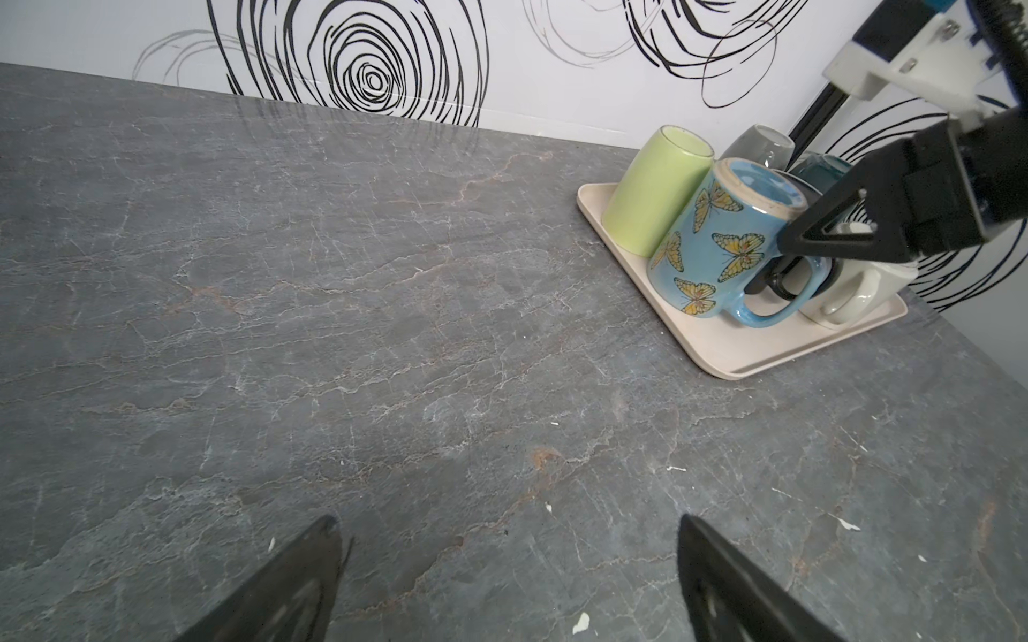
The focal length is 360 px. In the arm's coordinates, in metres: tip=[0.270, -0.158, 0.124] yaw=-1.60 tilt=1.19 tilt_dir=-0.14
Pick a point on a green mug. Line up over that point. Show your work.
Green mug: at (656, 189)
Going straight down, the gripper lands at: (449, 587)
Offset right in the picture ≈ 0.160 m
Offset up in the picture ≈ 0.302 m
Picture right, in the arm's axes = (cos(yaw), sin(yaw)) = (cos(-1.60), sin(-1.60)) = (-0.029, -1.000)
Picture up, in the arm's axes = (-sin(yaw), cos(yaw)) = (1.000, -0.029)
Move = offset right × picture right + offset up × picture up = 0.160 × (-0.029, -1.000) + 0.302 × (1.000, -0.029) = (0.297, -0.169) m
Target = tip + move = (0.270, -0.158) + (0.297, -0.169) = (0.567, -0.327) m
Length of the move = √(0.297² + (-0.169)²) = 0.342 m
Lined up to begin with (within 0.02 m)? 0.342 ≥ 0.02, so no
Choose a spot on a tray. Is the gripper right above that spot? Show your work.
Tray: at (724, 356)
Going straight down, the gripper lands at: (449, 587)
Offset right in the picture ≈ 0.236 m
Offset up in the picture ≈ 0.173 m
Picture right, in the arm's axes = (cos(yaw), sin(yaw)) = (cos(-1.60), sin(-1.60)) = (-0.029, -1.000)
Picture up, in the arm's axes = (-sin(yaw), cos(yaw)) = (1.000, -0.029)
Move = offset right × picture right + offset up × picture up = 0.236 × (-0.029, -1.000) + 0.173 × (1.000, -0.029) = (0.166, -0.241) m
Target = tip + move = (0.270, -0.158) + (0.166, -0.241) = (0.436, -0.399) m
Length of the move = √(0.166² + (-0.241)²) = 0.293 m
Lined up (within 0.02 m)? 0.293 ≥ 0.02, so no
